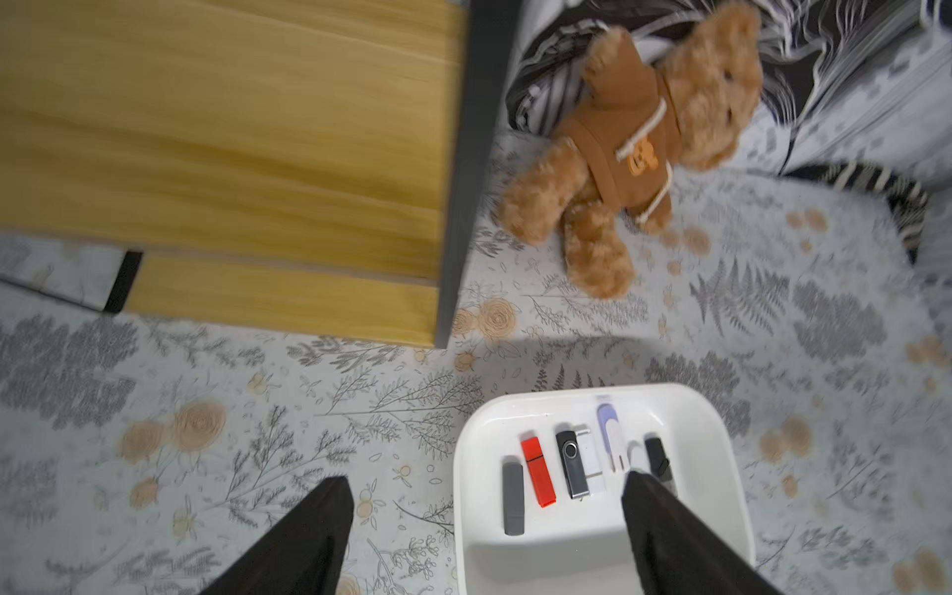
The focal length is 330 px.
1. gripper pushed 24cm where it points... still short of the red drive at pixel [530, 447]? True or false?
False.
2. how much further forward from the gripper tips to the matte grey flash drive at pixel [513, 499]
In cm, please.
~13.1cm.
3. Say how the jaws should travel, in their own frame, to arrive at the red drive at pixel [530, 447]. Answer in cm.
5.1cm right, 17.8cm down, 16.2cm forward.
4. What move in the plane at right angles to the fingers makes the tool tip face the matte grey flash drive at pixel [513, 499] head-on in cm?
3.3cm right, 20.5cm down.
